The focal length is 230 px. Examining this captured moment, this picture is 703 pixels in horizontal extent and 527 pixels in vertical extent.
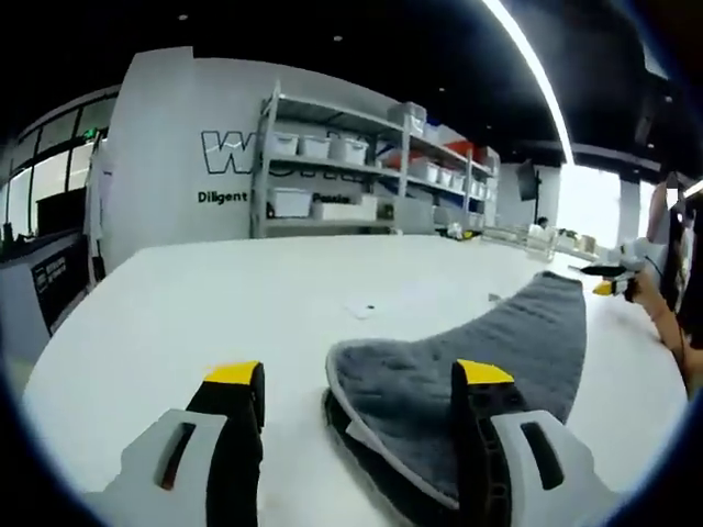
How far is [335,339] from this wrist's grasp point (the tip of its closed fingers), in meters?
0.12

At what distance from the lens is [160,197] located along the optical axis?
158.5cm

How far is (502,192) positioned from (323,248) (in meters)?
5.94

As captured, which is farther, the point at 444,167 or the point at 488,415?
the point at 444,167

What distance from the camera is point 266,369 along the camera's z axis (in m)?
0.18

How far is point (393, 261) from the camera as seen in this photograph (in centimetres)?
60.8

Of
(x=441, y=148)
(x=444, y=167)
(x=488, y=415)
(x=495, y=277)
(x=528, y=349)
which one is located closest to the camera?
(x=488, y=415)

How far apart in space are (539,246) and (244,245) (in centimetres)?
129.4

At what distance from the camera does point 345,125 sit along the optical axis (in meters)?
2.40

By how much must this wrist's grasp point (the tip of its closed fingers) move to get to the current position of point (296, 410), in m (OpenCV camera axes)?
(-0.041, 0.055, 0.015)

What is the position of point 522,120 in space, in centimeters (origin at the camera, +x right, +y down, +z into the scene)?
(290.2, -250.5, 274.1)

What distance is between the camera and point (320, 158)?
6.390 feet

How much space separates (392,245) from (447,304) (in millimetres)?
518

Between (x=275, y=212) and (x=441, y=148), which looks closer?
(x=275, y=212)

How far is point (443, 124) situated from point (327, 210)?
315.9 cm

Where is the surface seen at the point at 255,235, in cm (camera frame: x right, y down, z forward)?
(-104.2, -28.0, 222.7)

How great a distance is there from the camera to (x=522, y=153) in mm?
4170

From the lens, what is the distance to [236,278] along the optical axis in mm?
384

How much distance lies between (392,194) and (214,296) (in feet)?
10.41

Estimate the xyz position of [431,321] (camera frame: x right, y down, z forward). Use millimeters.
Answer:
(99, 78, 294)

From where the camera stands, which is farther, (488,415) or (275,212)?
(275,212)

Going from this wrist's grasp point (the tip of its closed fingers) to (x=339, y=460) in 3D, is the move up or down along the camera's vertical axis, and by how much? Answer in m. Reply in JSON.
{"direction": "down", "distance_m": 0.067}

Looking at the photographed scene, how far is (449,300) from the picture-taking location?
0.37m

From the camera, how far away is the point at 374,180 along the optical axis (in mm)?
2946

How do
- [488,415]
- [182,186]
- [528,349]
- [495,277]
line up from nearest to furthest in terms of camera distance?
[488,415] → [528,349] → [495,277] → [182,186]

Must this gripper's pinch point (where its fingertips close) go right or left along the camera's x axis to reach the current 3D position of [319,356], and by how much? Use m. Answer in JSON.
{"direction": "left", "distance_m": 0.034}

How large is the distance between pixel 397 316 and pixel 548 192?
21.493 ft
